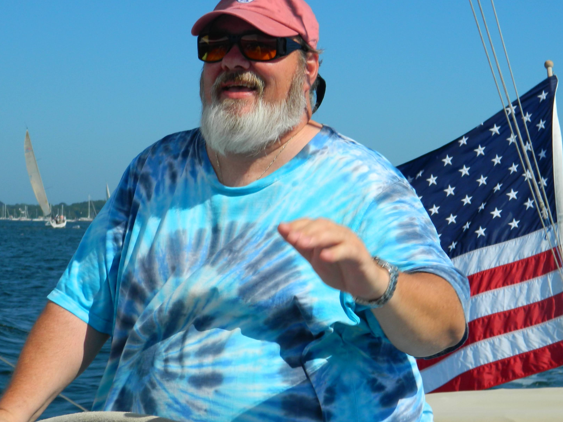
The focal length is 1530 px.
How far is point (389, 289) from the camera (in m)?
2.400
